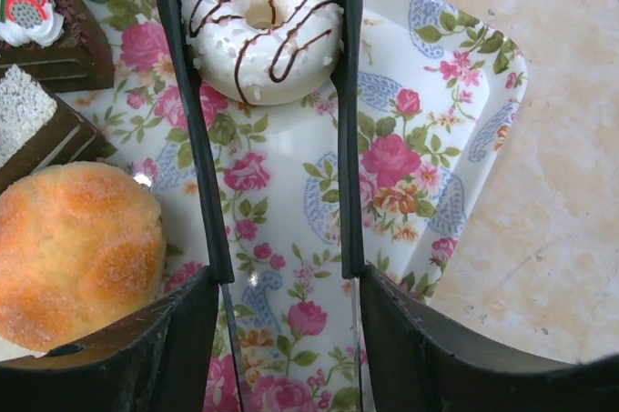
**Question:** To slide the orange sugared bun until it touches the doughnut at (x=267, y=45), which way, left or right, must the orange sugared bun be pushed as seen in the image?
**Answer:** right

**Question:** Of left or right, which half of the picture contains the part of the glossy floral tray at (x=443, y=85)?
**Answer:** right

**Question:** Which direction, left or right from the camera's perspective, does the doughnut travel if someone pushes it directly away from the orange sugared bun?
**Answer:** right

